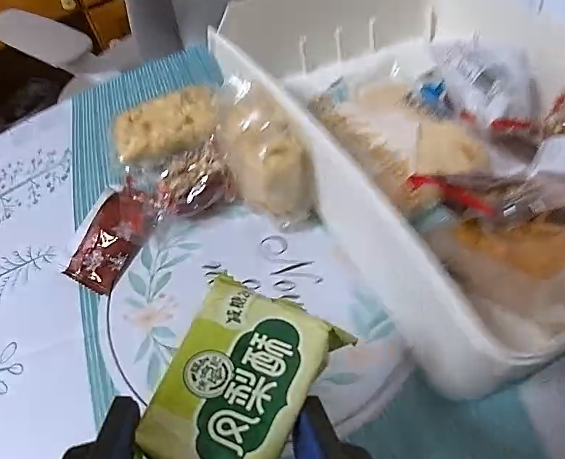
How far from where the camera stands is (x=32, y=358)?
0.25 metres

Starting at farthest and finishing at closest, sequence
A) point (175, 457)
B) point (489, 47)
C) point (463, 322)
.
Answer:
1. point (489, 47)
2. point (463, 322)
3. point (175, 457)

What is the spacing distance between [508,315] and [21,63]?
1.64 m

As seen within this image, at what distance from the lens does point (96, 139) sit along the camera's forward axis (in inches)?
14.98

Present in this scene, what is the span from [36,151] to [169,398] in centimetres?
37.5

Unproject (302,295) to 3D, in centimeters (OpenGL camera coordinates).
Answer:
(1.2, -3.8, -25.9)

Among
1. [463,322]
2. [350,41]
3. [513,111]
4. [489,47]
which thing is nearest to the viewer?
[463,322]

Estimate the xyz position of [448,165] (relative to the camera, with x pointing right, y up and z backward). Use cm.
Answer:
(10.8, 4.4, -27.4)

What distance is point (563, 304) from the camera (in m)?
0.16

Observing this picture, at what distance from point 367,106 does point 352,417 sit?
0.21m

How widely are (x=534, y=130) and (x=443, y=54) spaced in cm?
8.9

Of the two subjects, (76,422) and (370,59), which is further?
(370,59)

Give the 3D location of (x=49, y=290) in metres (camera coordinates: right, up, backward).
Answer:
(-0.164, -0.041, -0.282)

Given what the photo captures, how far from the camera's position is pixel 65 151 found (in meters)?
0.38

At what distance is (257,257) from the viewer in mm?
279

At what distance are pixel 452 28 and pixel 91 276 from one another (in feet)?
1.31

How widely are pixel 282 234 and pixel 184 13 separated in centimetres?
37.5

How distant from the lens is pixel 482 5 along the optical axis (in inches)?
13.41

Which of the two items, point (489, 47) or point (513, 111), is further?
point (489, 47)

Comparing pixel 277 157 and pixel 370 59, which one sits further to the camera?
pixel 370 59

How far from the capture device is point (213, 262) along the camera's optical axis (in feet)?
0.92

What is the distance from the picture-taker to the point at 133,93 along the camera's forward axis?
417mm

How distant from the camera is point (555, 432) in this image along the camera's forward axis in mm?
191
